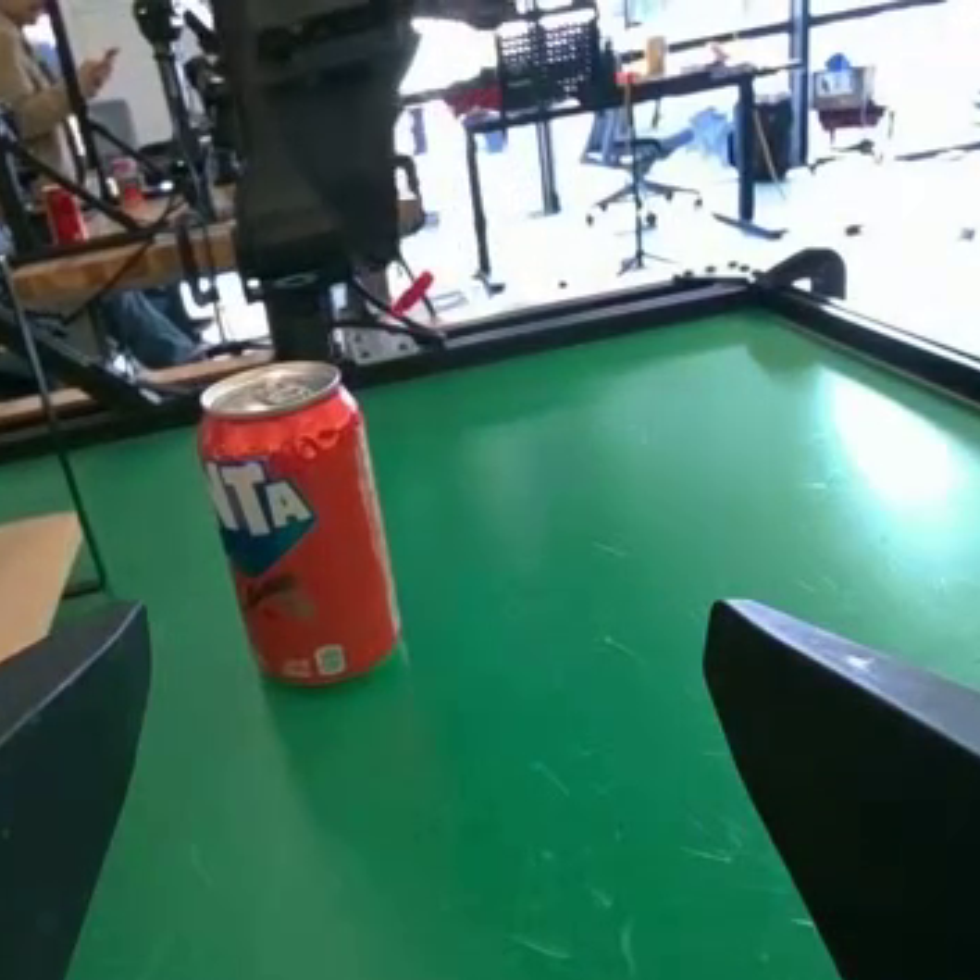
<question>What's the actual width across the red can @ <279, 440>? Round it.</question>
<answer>6 cm</answer>
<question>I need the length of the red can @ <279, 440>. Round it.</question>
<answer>13 cm</answer>
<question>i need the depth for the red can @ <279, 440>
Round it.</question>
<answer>33 cm</answer>
